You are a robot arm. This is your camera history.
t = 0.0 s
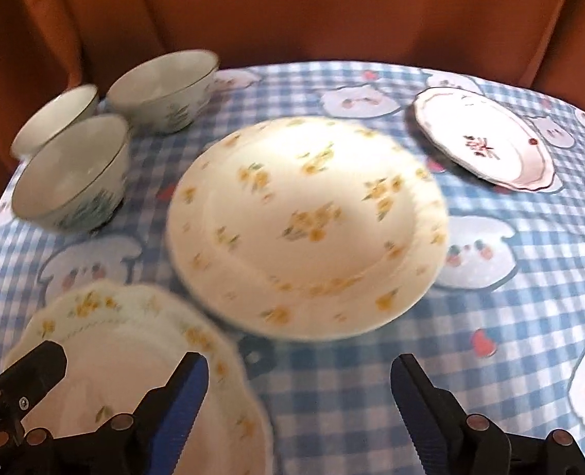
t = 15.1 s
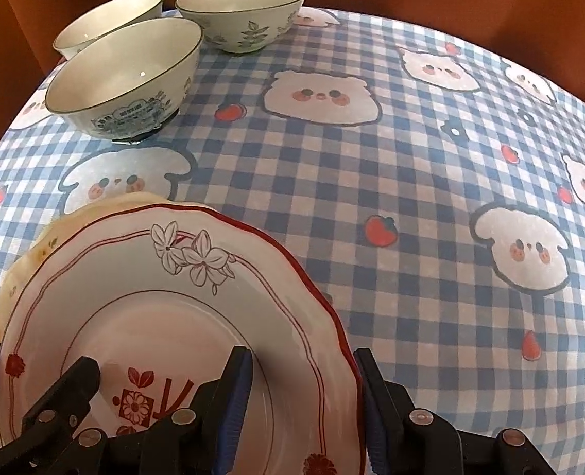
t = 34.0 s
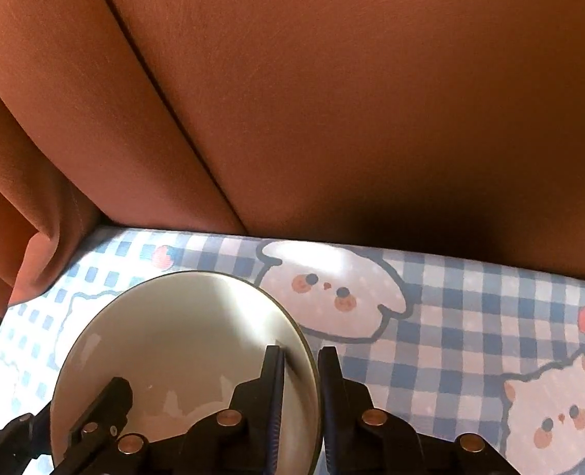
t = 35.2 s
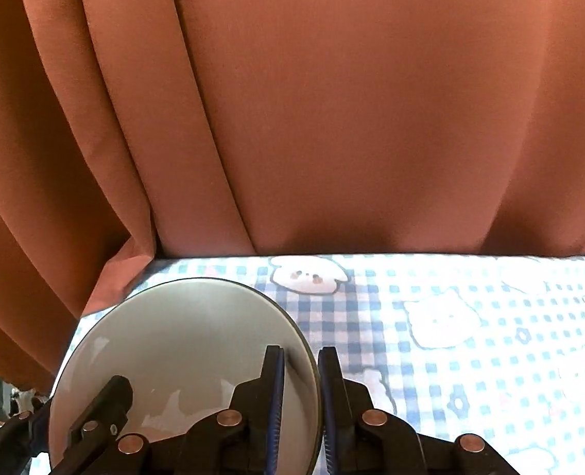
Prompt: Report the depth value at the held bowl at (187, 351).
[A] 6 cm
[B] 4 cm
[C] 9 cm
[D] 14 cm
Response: D

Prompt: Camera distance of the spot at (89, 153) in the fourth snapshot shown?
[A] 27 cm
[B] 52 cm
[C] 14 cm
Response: A

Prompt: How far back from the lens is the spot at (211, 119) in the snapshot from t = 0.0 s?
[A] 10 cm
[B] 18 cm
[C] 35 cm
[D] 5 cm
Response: C

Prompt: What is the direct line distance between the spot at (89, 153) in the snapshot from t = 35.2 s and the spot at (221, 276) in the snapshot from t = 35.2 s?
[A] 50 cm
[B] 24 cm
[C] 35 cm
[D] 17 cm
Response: B

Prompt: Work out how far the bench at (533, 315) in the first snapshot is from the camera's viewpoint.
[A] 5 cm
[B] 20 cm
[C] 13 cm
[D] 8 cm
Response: B

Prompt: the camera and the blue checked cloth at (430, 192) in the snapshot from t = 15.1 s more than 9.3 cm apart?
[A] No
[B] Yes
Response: B

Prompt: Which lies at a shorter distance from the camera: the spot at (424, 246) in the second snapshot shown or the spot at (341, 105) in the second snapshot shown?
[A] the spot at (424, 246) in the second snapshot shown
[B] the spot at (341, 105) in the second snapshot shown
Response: A

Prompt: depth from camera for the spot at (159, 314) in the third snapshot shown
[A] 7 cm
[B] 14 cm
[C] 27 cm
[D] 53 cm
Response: B

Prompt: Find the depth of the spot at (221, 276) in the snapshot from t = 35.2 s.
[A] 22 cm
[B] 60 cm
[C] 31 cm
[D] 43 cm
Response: D

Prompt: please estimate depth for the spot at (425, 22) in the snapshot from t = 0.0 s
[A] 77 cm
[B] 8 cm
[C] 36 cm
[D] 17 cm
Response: C

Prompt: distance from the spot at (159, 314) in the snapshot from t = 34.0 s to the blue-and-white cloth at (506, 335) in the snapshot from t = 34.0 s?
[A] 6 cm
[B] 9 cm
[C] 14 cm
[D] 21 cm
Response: D

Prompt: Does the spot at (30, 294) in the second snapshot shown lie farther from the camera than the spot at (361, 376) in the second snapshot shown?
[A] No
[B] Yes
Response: B

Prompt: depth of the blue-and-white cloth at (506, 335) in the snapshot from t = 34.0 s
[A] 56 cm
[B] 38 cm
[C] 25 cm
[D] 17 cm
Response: D

